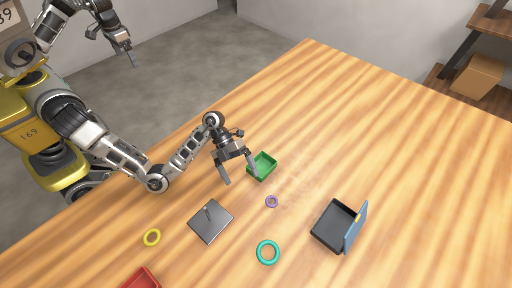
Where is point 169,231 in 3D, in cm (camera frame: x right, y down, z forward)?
(-28.5, 28.9, 75.0)

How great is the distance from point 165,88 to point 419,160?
226.7cm

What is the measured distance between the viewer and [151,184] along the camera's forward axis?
0.746 m

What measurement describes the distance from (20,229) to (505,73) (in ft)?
12.420

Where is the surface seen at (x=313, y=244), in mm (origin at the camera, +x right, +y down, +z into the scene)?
(186, 324, 733)

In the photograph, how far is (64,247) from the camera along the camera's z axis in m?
0.715

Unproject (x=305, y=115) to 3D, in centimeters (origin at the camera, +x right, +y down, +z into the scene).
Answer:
(23.4, -13.5, 107.6)

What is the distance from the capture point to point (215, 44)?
2.903 metres

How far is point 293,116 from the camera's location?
107.1 centimetres

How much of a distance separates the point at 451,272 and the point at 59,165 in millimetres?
1414

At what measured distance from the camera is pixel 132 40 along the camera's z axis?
2.800 metres

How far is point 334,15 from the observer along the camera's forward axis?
2.452 meters

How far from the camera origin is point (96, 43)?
8.280 ft

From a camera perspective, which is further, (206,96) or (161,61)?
(161,61)

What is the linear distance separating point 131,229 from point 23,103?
0.515m

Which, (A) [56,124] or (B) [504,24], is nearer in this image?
(A) [56,124]

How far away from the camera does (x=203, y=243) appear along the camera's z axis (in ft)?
2.393

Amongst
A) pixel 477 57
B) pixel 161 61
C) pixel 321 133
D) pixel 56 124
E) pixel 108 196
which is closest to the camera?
pixel 56 124

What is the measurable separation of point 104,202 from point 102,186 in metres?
0.069

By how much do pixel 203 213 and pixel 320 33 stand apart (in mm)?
2624

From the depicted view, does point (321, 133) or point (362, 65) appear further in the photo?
point (362, 65)

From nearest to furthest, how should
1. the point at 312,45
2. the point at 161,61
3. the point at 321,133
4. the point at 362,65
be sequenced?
the point at 321,133 < the point at 362,65 < the point at 312,45 < the point at 161,61

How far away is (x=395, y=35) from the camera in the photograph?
219.2cm
